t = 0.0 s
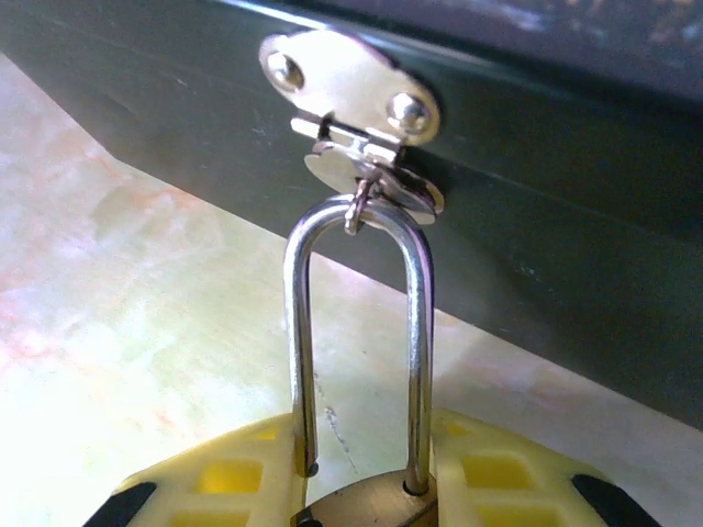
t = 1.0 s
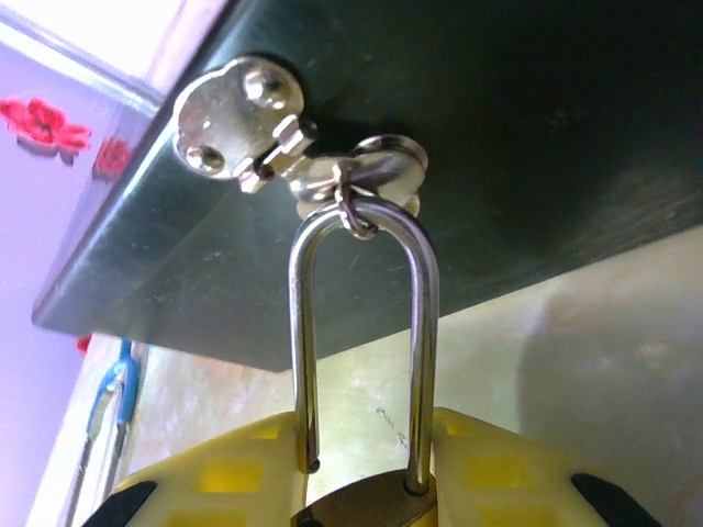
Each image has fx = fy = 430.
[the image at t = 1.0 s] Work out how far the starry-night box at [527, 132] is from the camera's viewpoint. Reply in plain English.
Looks like 6.6cm.
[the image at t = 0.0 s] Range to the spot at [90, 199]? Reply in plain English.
I'd say 14.6cm.
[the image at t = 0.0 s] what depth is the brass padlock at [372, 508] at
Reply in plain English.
7.5cm or so.
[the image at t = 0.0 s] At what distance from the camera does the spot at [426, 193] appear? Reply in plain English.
Somewhere near 8.1cm.
